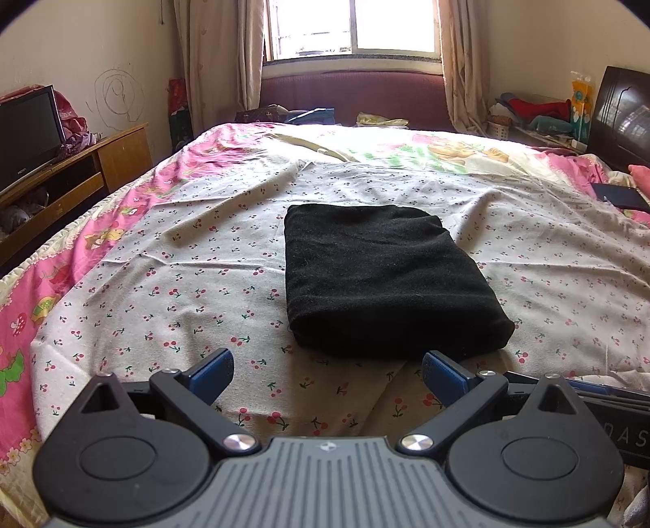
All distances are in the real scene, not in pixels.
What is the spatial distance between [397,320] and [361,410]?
0.08 metres

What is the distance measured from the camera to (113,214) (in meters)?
0.59

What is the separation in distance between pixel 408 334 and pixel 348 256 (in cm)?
10.1

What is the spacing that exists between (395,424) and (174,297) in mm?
281

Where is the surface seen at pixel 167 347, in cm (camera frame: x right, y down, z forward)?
(-16.2, 6.7, 27.3)

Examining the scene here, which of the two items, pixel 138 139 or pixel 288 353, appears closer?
pixel 288 353

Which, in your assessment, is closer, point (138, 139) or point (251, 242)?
point (251, 242)

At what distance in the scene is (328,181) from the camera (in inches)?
24.04

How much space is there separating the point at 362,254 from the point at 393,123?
71.71 inches

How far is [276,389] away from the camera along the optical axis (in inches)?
9.66

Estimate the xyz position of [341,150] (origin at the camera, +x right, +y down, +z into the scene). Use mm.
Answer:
(39, -366, 792)

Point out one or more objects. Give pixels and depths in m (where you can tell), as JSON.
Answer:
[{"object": "pants", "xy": [386, 280], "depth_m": 0.276}, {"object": "wooden cabinet", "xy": [118, 159], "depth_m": 1.061}, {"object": "TV", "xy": [29, 134]}, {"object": "cherry-print sheet", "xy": [170, 284], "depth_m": 0.349}, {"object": "window", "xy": [353, 29]}, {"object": "pink quilt", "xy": [134, 190], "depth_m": 0.714}]

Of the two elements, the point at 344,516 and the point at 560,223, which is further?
the point at 560,223

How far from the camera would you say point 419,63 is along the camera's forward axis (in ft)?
5.71

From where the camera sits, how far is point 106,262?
0.39 m

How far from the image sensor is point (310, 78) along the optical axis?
184.3cm

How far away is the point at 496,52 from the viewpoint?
1494 millimetres

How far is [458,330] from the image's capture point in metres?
0.24
